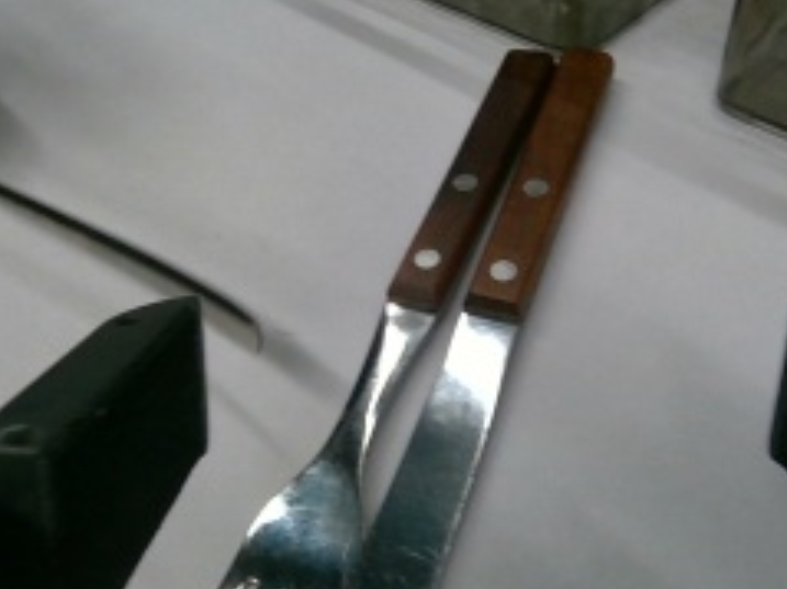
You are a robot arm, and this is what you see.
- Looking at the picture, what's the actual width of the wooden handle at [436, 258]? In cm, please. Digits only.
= 1.4
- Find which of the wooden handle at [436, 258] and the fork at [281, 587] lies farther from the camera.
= wooden handle
